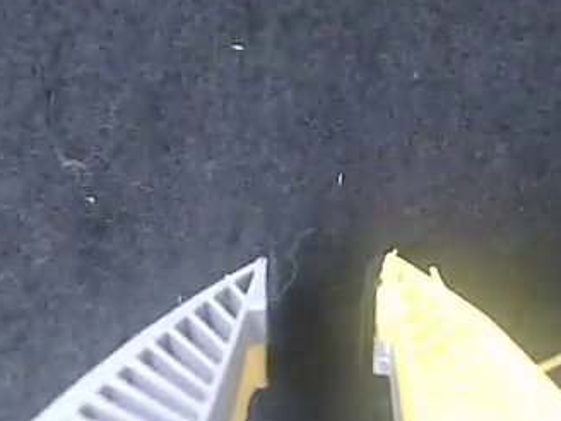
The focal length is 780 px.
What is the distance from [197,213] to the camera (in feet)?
0.442

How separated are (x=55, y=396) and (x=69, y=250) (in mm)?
25

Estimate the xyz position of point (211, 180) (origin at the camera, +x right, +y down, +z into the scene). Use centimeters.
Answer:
(-1.2, -0.5, 13.4)

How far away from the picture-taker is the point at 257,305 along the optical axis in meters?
0.114

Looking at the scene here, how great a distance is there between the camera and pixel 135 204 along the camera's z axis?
13.6 cm

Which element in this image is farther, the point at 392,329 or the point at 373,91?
the point at 373,91

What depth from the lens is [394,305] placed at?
4.36 inches

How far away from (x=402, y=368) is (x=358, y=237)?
0.115 ft

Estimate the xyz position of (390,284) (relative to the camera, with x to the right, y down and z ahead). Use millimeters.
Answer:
(16, 11, 116)

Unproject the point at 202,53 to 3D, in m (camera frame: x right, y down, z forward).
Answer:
(-0.013, -0.027, 0.134)

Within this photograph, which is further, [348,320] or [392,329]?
[348,320]

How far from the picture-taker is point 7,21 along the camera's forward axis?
0.138 metres

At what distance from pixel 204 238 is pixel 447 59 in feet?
0.169

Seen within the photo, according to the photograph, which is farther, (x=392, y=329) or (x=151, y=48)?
(x=151, y=48)

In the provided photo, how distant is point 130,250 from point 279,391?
0.035 meters

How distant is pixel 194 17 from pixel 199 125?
0.019 m

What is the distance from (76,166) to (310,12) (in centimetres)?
4.8

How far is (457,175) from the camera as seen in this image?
0.423 ft

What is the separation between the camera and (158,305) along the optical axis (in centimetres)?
13.6

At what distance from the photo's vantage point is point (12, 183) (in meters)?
0.139

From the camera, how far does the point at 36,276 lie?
0.139 metres
